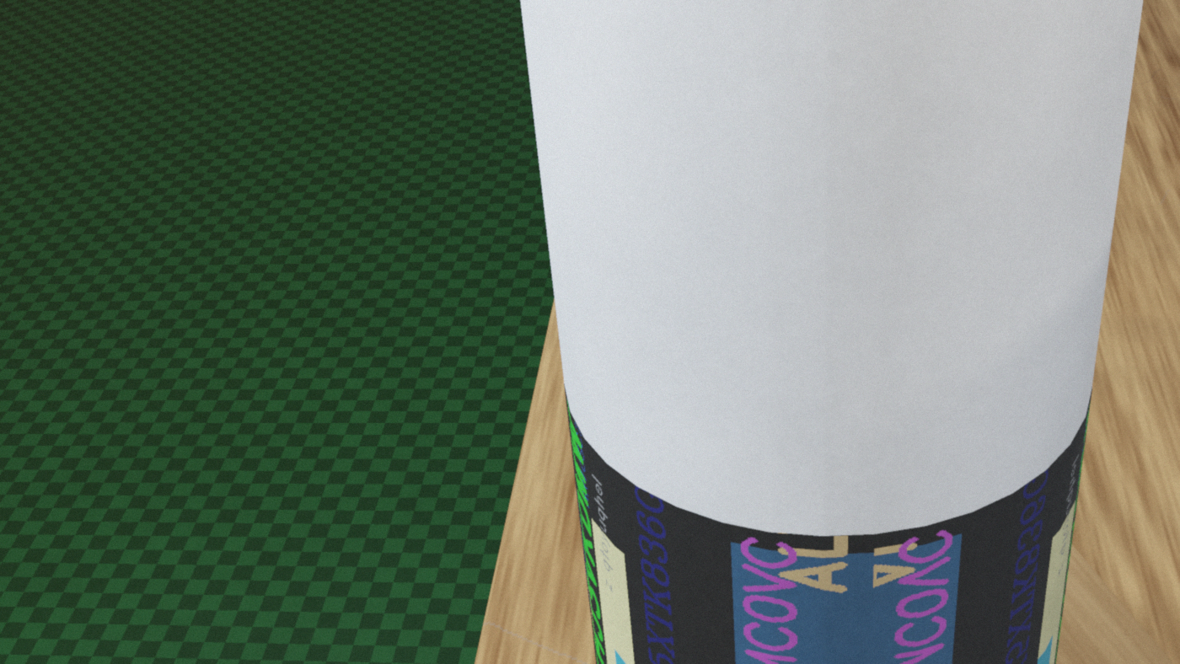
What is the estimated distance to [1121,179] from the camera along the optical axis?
60.1 centimetres

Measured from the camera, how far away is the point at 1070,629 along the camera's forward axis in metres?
0.360

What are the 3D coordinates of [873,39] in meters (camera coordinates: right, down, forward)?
(0.033, -0.035, 0.181)

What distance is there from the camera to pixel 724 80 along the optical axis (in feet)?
0.614

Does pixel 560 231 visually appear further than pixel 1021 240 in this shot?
Yes

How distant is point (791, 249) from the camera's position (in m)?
0.198

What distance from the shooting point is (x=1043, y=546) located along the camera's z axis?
244 mm

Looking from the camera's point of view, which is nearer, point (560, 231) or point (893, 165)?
point (893, 165)

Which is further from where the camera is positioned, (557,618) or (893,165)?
(557,618)

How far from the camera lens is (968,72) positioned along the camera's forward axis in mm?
185

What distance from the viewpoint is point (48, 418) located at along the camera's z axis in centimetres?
182.3

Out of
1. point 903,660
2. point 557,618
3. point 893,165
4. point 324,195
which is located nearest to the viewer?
point 893,165

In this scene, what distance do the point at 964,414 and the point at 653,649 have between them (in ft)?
0.239

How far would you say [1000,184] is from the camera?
196mm

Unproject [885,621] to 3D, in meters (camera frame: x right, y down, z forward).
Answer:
(0.045, 0.045, 0.236)

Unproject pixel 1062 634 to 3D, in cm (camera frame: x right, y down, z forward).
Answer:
(11.1, 7.1, 35.9)

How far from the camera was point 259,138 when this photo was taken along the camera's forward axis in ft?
7.808

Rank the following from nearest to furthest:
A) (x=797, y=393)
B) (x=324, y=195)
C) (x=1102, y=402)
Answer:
1. (x=797, y=393)
2. (x=1102, y=402)
3. (x=324, y=195)

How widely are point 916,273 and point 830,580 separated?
5.5 cm

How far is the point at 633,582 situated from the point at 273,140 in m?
2.201

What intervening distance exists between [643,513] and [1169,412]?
0.298 meters

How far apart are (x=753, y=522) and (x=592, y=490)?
0.117 feet
